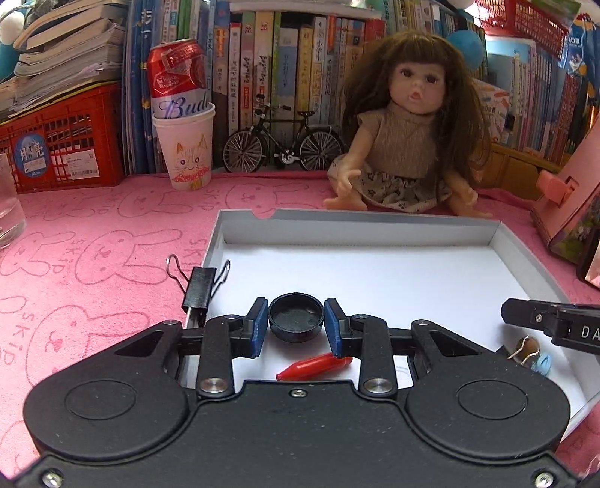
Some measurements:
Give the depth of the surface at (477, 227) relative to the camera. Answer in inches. I'd say 10.2 inches.
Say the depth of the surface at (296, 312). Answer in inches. 6.6 inches.
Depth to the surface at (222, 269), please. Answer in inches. It's about 8.1 inches away.
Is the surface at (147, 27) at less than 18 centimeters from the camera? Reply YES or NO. NO
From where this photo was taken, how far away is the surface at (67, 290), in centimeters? 17.3 centimeters or so.
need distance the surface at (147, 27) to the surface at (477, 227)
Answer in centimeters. roughly 46.5 centimeters
